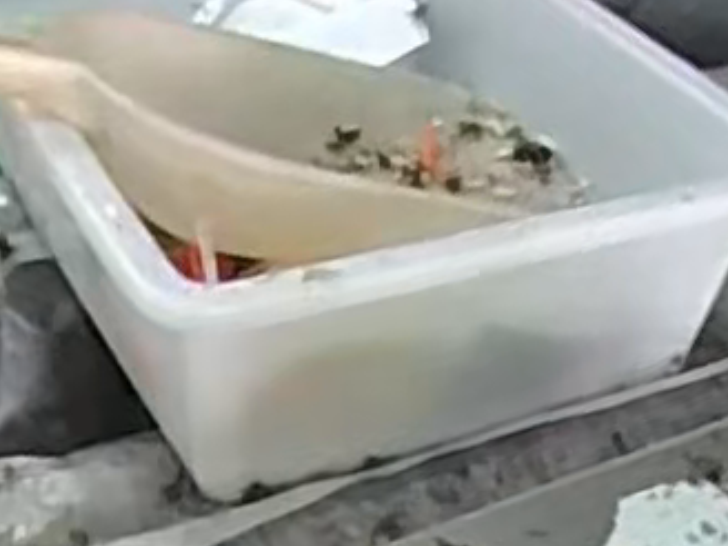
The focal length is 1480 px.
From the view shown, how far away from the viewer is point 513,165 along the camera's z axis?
2.349 ft

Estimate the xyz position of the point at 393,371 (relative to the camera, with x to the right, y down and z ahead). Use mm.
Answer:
(11, 36, 547)

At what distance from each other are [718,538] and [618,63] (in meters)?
0.36

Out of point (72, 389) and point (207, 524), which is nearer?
point (207, 524)

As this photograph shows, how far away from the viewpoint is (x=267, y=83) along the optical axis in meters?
0.70

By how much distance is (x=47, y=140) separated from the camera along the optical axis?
0.56m

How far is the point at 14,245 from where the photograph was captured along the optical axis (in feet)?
2.25

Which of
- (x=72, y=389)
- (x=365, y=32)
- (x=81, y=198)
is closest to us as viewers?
(x=81, y=198)

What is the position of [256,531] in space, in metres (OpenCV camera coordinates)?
(-0.038, 0.092, 0.534)

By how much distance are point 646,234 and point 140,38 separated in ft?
0.79

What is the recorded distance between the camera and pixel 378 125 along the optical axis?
0.75 metres

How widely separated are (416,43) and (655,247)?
273 mm

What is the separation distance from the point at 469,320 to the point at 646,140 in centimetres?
22.9

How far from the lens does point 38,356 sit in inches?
26.23

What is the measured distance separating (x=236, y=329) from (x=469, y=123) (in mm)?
309

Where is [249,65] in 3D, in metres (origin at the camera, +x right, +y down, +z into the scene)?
(-0.054, -0.098, 0.696)

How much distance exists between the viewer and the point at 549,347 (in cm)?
58.5

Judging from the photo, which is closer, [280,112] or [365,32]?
[280,112]

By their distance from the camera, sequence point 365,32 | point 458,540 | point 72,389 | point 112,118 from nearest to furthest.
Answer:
point 458,540 < point 112,118 < point 72,389 < point 365,32

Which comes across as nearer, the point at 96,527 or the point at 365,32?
the point at 96,527

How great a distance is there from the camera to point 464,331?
1.795 feet

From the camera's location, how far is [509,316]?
55.4 centimetres

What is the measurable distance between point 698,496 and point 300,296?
0.471 feet
